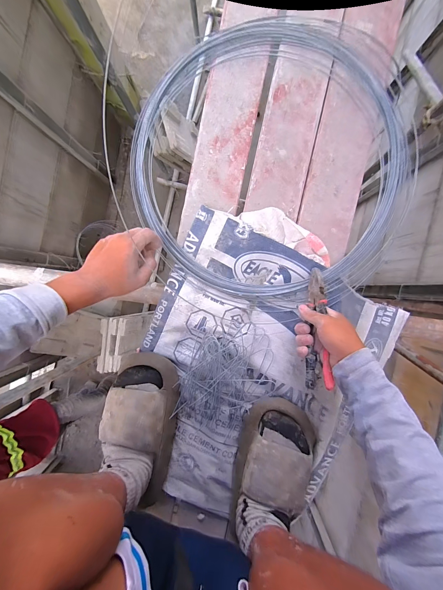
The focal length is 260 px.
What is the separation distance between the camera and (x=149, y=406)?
0.437 meters

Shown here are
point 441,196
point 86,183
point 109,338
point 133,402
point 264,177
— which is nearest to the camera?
point 133,402

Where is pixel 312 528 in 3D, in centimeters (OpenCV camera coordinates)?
(57.1, 146.9, 160.5)

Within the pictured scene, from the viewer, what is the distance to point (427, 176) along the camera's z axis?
130.8 centimetres

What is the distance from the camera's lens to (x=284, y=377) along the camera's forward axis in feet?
1.547

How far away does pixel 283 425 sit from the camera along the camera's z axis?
446 mm

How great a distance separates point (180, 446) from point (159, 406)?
0.107 metres

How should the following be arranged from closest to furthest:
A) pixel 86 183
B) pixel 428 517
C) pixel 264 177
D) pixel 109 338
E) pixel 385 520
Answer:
pixel 428 517 < pixel 385 520 < pixel 264 177 < pixel 109 338 < pixel 86 183

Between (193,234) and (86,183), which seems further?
(86,183)

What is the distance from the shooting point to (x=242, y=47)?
1.533 feet

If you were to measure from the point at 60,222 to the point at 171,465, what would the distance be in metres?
1.738

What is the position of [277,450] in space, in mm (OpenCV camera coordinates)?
(95, 263, 432)

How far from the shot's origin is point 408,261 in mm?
1309

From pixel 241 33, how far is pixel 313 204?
33.4cm

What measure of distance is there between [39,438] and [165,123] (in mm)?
1994

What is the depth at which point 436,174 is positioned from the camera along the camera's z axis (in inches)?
49.39

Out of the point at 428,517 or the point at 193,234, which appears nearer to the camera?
the point at 428,517

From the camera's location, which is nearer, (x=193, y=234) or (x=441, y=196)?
(x=193, y=234)

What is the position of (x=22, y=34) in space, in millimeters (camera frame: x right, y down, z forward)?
(-921, -1208, 1180)

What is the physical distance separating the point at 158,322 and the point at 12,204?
1.426 m

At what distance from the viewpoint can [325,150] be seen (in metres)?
0.474

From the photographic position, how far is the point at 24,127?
1.308 meters

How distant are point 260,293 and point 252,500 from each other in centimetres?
34.7
